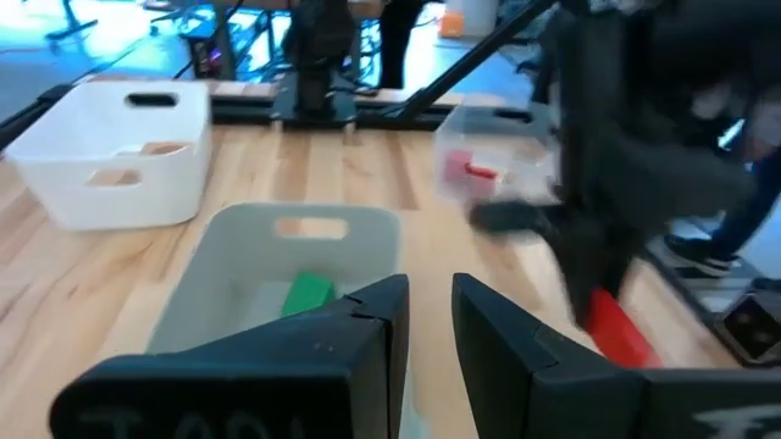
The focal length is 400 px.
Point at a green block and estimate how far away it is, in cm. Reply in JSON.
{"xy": [313, 290], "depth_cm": 30.8}
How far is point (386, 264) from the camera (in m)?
0.33
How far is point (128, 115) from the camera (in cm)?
48.2
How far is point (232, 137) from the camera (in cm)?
56.3
